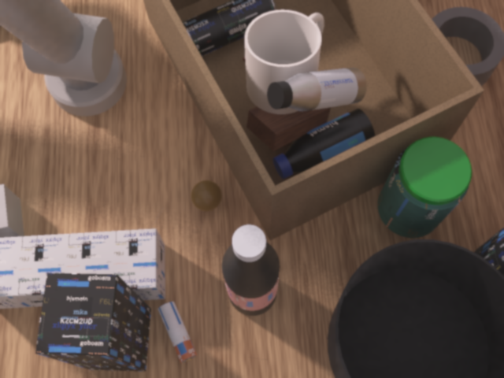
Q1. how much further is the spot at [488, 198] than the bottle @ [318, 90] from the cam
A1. about 11.7 cm

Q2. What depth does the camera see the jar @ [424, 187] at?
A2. about 66.8 cm

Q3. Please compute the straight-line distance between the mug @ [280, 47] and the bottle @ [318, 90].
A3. about 12.8 cm

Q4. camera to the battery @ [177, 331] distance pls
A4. about 73.3 cm

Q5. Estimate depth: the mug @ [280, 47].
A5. about 79.1 cm

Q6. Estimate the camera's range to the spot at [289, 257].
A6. about 78.4 cm

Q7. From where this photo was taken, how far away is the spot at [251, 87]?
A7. about 75.8 cm

